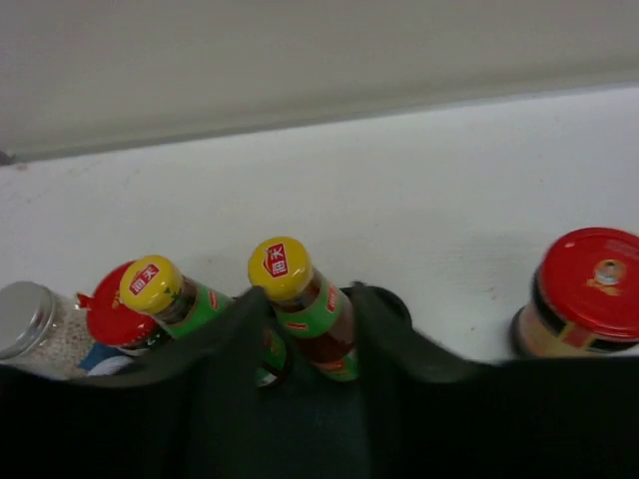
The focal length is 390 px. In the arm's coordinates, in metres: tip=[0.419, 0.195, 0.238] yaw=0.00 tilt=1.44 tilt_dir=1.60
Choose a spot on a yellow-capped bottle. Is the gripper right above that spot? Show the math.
Yellow-capped bottle: at (314, 311)
Spot straight below the gripper: (380, 402)
Gap right in the picture ≈ -0.017 m
Gap up in the picture ≈ 0.024 m
Picture right, in the arm's axes = (cos(yaw), sin(yaw)) = (cos(0.00), sin(0.00)) = (1.000, 0.000)
Picture up, in the arm's axes = (-sin(yaw), cos(yaw)) = (0.000, 1.000)
Move = gap right × picture right + gap up × picture up = -0.017 × (1.000, 0.000) + 0.024 × (0.000, 1.000) = (-0.017, 0.024) m
New position = tip + move = (0.419, 0.195) + (-0.017, 0.024) = (0.402, 0.219) m
Length of the move = √((-0.017)² + 0.024²) = 0.029 m
Lined up (within 0.02 m)? 0.029 ≥ 0.02, so no
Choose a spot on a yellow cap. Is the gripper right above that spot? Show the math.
Yellow cap: at (281, 268)
Spot straight below the gripper: (380, 402)
Gap right in the picture ≈ -0.023 m
Gap up in the picture ≈ 0.031 m
Picture right, in the arm's axes = (cos(yaw), sin(yaw)) = (cos(0.00), sin(0.00)) = (1.000, 0.000)
Picture up, in the arm's axes = (-sin(yaw), cos(yaw)) = (0.000, 1.000)
Move = gap right × picture right + gap up × picture up = -0.023 × (1.000, 0.000) + 0.031 × (0.000, 1.000) = (-0.023, 0.031) m
New position = tip + move = (0.419, 0.195) + (-0.023, 0.031) = (0.396, 0.226) m
Length of the move = √((-0.023)² + 0.031²) = 0.039 m
Lined up (within 0.02 m)? 0.039 ≥ 0.02, so no
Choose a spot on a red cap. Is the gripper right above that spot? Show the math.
Red cap: at (589, 271)
Spot straight below the gripper: (380, 402)
Gap right in the picture ≈ 0.135 m
Gap up in the picture ≈ 0.037 m
Picture right, in the arm's axes = (cos(yaw), sin(yaw)) = (cos(0.00), sin(0.00)) = (1.000, 0.000)
Picture up, in the arm's axes = (-sin(yaw), cos(yaw)) = (0.000, 1.000)
Move = gap right × picture right + gap up × picture up = 0.135 × (1.000, 0.000) + 0.037 × (0.000, 1.000) = (0.135, 0.037) m
New position = tip + move = (0.419, 0.195) + (0.135, 0.037) = (0.554, 0.232) m
Length of the move = √(0.135² + 0.037²) = 0.140 m
Lined up (within 0.02 m)? 0.140 ≥ 0.02, so no
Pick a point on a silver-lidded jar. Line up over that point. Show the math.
Silver-lidded jar: at (45, 338)
Spot straight below the gripper: (380, 402)
Gap right in the picture ≈ -0.227 m
Gap up in the picture ≈ 0.032 m
Picture right, in the arm's axes = (cos(yaw), sin(yaw)) = (cos(0.00), sin(0.00)) = (1.000, 0.000)
Picture up, in the arm's axes = (-sin(yaw), cos(yaw)) = (0.000, 1.000)
Move = gap right × picture right + gap up × picture up = -0.227 × (1.000, 0.000) + 0.032 × (0.000, 1.000) = (-0.227, 0.032) m
New position = tip + move = (0.419, 0.195) + (-0.227, 0.032) = (0.192, 0.227) m
Length of the move = √((-0.227)² + 0.032²) = 0.229 m
Already lined up (within 0.02 m)? 0.229 ≥ 0.02, so no
